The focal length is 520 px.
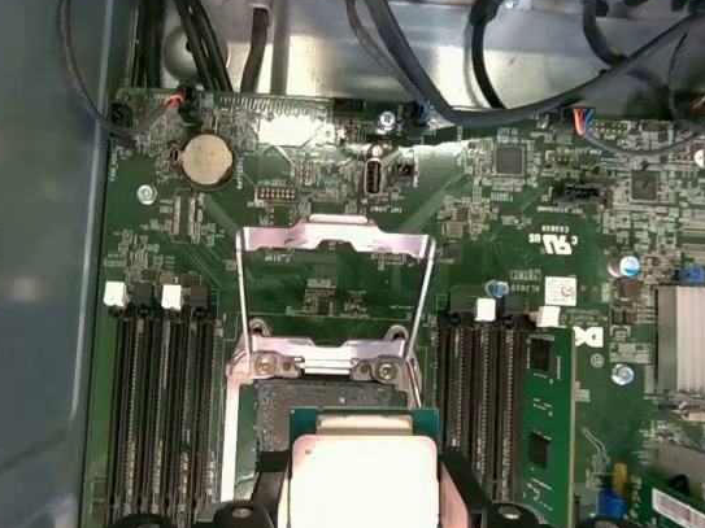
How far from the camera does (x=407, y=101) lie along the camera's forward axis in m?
0.214

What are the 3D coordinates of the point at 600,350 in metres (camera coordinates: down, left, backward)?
(0.035, -0.101, -0.212)

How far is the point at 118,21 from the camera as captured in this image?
205mm

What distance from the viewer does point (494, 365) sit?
0.666 ft

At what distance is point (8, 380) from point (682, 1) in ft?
0.803

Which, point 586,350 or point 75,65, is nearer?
point 75,65

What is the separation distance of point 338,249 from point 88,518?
0.456 ft

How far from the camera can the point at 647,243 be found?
8.55 inches

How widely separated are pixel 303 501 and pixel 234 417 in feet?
0.200

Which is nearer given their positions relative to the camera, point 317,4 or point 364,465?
point 364,465

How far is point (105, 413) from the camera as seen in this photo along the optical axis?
19.2 centimetres

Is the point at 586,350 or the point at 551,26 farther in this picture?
the point at 551,26

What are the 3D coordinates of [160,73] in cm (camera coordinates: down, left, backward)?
(-8.3, 8.4, -22.1)

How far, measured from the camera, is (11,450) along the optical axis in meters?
0.148

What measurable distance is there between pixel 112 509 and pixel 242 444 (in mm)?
54

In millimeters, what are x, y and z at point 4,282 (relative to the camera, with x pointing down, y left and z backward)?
(5, 98, -141)

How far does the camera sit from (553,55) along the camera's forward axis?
23.4cm

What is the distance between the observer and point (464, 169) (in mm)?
213

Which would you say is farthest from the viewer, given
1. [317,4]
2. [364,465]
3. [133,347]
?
[317,4]

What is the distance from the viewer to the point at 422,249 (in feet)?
0.529

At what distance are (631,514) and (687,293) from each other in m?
0.086

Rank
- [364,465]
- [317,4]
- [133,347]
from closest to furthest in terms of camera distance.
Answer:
[364,465] → [133,347] → [317,4]

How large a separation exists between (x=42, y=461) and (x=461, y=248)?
0.556 ft
